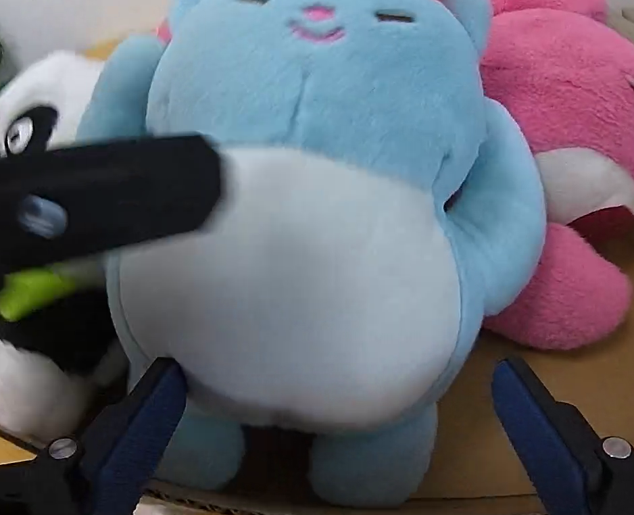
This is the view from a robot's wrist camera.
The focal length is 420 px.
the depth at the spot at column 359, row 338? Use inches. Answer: 4.1 in or so.
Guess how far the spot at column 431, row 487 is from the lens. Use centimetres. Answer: Roughly 15.0 cm.
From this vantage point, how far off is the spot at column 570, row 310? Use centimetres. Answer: That's 15.4 cm.
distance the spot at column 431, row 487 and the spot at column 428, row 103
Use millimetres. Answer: roughly 146 mm
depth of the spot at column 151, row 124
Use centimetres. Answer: It's about 11.0 cm away.
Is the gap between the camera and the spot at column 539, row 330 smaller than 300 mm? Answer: Yes.
